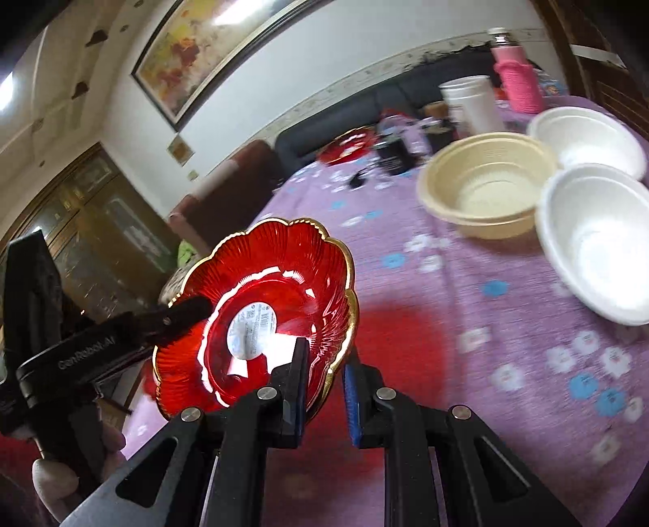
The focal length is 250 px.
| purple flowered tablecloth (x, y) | [466, 316] |
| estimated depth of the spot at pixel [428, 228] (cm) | 23.8 |
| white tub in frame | Yes |
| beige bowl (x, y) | [486, 187] |
